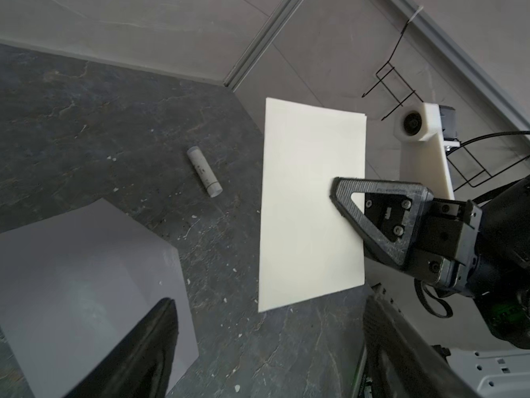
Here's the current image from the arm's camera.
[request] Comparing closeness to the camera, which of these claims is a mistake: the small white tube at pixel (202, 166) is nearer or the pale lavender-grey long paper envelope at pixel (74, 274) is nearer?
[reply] the small white tube is nearer
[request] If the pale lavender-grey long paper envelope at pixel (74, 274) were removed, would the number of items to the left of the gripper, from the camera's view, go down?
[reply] yes
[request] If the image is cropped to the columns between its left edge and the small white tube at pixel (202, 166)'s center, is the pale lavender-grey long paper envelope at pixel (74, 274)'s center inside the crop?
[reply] yes
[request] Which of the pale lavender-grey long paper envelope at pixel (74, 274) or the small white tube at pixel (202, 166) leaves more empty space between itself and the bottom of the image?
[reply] the small white tube
